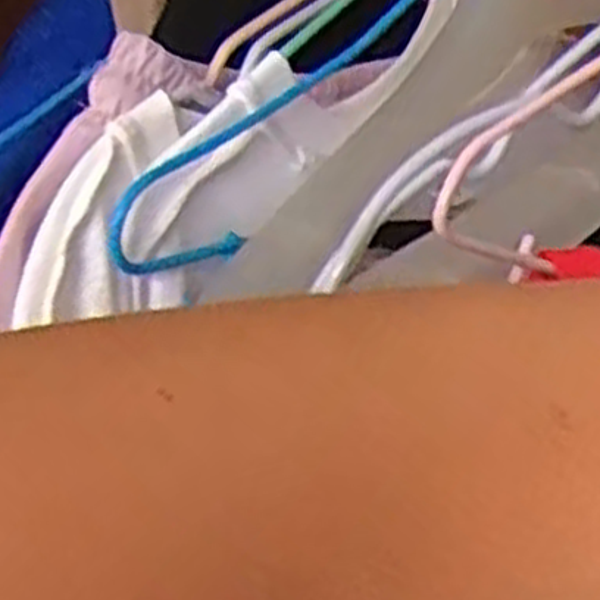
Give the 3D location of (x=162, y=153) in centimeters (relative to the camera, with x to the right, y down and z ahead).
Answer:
(-4.5, -4.8, 37.2)

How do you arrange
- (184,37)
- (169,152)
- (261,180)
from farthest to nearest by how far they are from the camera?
(184,37) > (261,180) > (169,152)

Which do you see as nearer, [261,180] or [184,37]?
[261,180]

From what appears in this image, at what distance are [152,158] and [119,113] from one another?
0.020 m

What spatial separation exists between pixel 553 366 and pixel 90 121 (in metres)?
0.223

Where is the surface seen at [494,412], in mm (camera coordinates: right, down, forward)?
(33, 19, 193)

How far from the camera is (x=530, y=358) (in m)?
0.198

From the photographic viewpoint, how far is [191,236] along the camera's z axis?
1.274 ft

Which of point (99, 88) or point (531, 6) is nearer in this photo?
point (99, 88)

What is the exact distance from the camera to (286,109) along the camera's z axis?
1.338 feet

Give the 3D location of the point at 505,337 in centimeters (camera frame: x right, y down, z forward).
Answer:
(3.7, 0.7, 20.2)

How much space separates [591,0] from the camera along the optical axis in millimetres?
454

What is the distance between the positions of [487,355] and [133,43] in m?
0.225

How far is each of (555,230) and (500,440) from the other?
0.175 metres

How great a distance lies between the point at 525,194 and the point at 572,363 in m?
0.156

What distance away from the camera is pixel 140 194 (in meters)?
0.359

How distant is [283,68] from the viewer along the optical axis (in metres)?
0.403

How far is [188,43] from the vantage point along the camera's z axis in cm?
46.2

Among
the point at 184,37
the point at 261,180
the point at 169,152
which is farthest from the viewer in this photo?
the point at 184,37

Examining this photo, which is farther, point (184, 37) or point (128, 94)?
point (184, 37)

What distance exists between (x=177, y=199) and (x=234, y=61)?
0.077 meters

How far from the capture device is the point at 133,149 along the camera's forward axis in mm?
366

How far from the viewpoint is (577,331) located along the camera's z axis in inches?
7.84
